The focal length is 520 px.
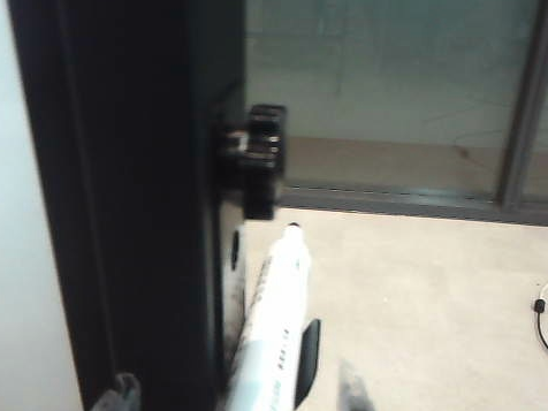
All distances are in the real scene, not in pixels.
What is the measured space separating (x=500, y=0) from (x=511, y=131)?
413 mm

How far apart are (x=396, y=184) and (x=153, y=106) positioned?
1.819 m

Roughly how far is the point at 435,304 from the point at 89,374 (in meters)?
1.418

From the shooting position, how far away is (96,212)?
3.48 inches

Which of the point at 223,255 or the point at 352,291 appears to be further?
the point at 352,291

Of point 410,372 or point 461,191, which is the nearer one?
point 410,372

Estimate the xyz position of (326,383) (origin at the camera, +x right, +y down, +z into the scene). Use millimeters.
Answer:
(117, 398, 1179)

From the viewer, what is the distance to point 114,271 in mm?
94

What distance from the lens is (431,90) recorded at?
1659 mm

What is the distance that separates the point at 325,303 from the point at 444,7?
936mm

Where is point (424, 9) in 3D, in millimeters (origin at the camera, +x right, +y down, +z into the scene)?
(449, -585, 1544)

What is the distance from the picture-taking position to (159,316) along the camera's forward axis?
0.319 feet

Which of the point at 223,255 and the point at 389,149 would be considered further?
the point at 389,149

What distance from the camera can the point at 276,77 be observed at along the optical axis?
1.705 meters

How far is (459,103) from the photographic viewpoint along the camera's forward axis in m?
1.666

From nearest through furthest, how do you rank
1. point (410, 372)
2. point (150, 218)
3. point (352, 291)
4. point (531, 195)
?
point (150, 218), point (410, 372), point (352, 291), point (531, 195)

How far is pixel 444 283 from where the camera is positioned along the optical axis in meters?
1.517

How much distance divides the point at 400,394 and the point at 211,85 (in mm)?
1192

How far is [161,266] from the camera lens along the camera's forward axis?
0.300 ft

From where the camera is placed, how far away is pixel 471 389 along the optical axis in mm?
1171

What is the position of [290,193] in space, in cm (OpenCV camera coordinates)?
(6.0, -4.2, 187.7)

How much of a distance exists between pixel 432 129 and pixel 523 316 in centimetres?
65.2

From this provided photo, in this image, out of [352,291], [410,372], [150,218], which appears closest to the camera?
[150,218]
